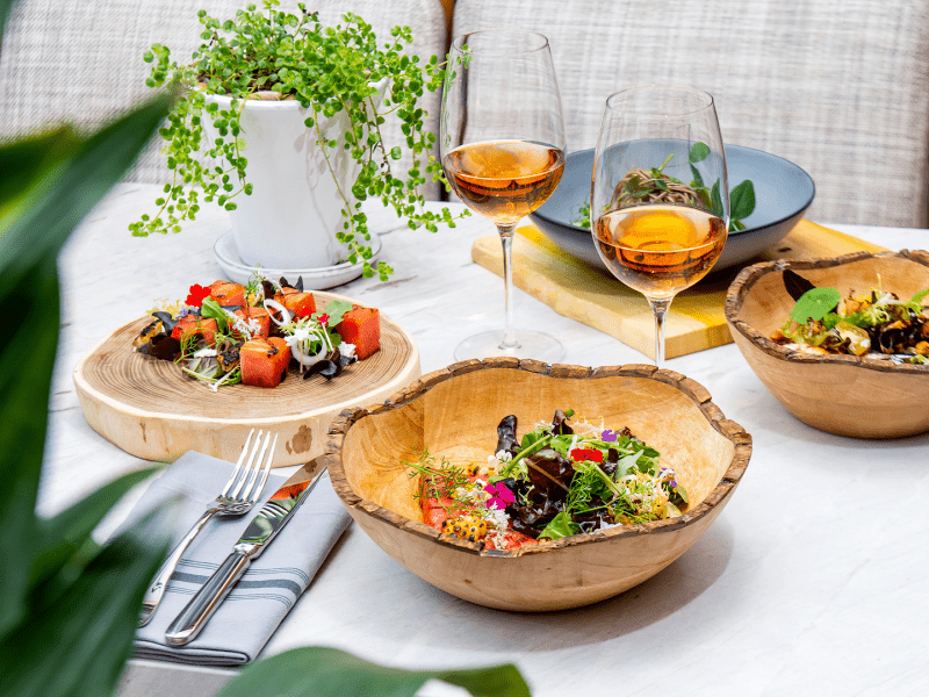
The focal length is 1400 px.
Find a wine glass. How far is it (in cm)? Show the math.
Pixel: (504, 155)
Edges: (497, 31), (511, 354)
Apparent size = sqrt((511 - 497)**2 + (354 - 31)**2) = 323 px
Actual size ~ 22.9 cm
Distance = focal length * actual size / apparent size = 1400 * 22.9 / 323 = 99.3 cm
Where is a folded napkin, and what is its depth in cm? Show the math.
Pixel: (216, 545)
Edges: (177, 661), (283, 478)
Apparent size = sqrt((283 - 177)**2 + (661 - 478)**2) = 211 px
Actual size ~ 11.8 cm
Distance = focal length * actual size / apparent size = 1400 * 11.8 / 211 = 78.3 cm
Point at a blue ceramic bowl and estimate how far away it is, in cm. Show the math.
Pixel: (741, 166)
Edges: (532, 215), (813, 196)
Apparent size = sqrt((813 - 532)**2 + (215 - 196)**2) = 282 px
Actual size ~ 23.3 cm
Distance = focal length * actual size / apparent size = 1400 * 23.3 / 282 = 115.7 cm
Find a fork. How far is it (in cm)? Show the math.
Pixel: (222, 505)
Edges: (138, 624), (275, 436)
Apparent size = sqrt((275 - 138)**2 + (624 - 436)**2) = 233 px
Actual size ~ 13.7 cm
Distance = focal length * actual size / apparent size = 1400 * 13.7 / 233 = 82.3 cm
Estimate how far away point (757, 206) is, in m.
1.16
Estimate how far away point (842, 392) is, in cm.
84.8
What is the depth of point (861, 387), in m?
0.84
